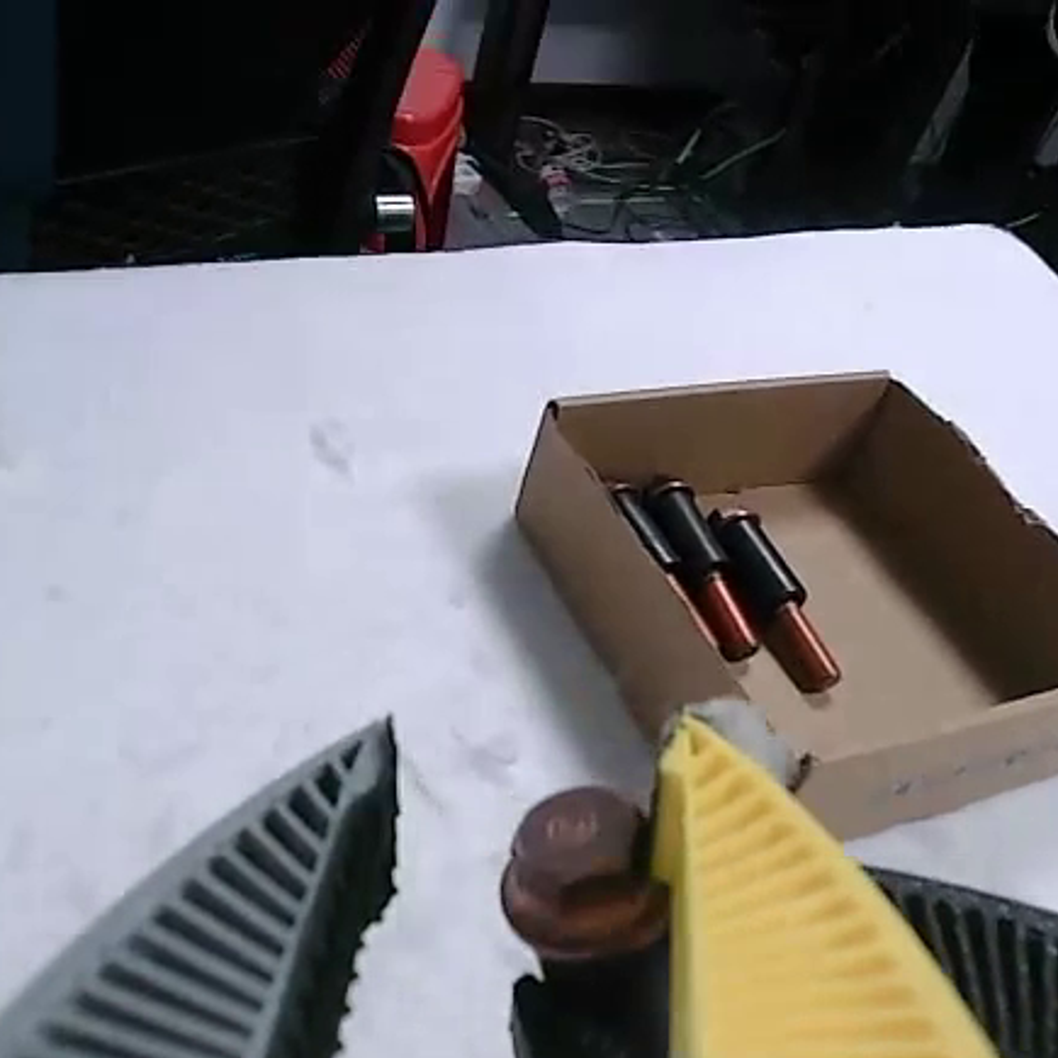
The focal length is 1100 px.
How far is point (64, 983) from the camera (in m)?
0.09
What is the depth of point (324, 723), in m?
0.31
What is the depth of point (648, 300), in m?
0.52
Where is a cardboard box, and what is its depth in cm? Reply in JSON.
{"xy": [995, 667], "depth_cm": 37.7}
